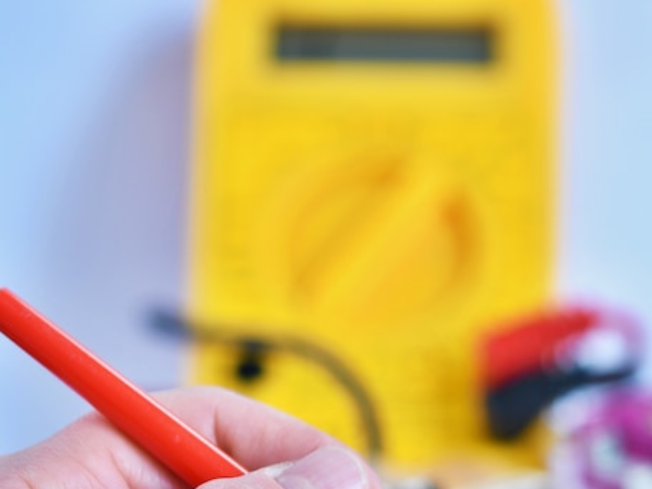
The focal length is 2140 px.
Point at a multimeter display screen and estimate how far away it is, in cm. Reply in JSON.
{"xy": [382, 45], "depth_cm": 41.9}
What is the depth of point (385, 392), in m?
0.40
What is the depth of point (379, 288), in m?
0.40
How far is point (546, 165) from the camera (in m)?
0.41
